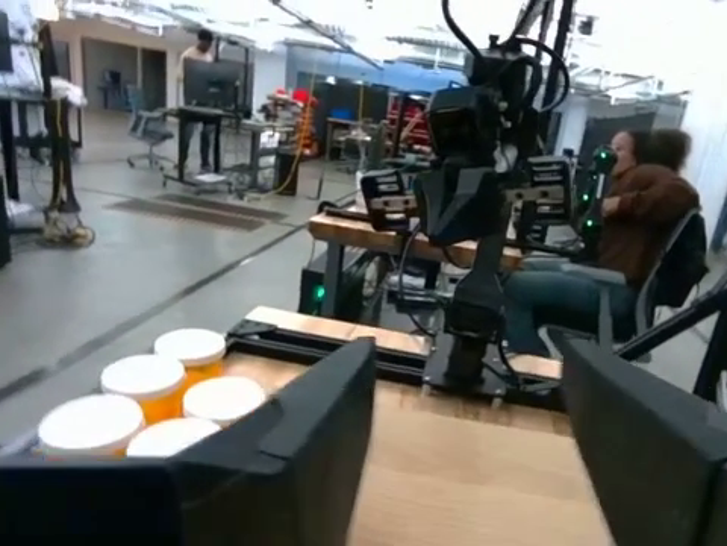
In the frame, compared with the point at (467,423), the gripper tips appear higher.
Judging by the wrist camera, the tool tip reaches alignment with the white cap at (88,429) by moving down.
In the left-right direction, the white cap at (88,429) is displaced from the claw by 18.5 cm to the left.
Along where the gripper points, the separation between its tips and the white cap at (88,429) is 10.7 cm.
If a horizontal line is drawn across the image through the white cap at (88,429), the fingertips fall above it.
